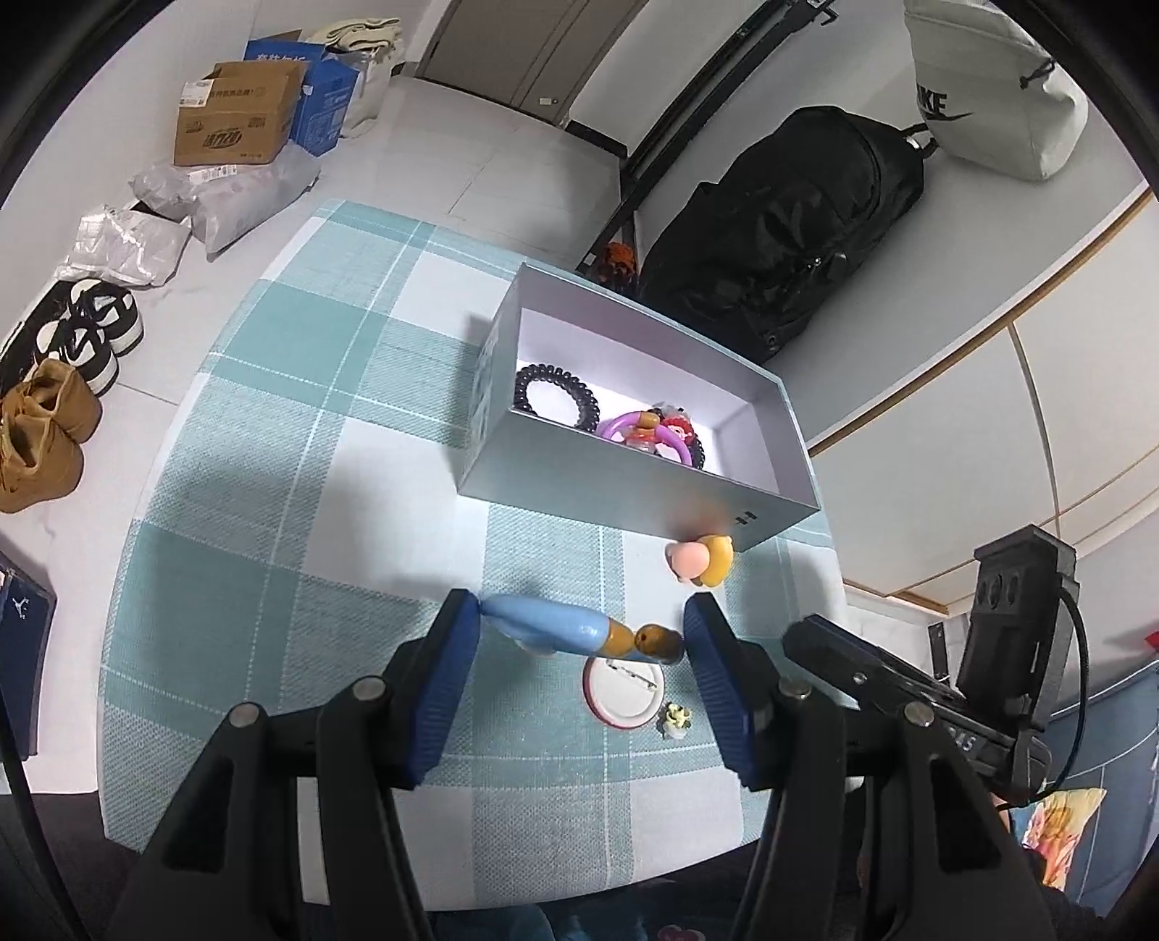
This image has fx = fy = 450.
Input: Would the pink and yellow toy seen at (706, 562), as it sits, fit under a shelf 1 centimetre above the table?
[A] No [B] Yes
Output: A
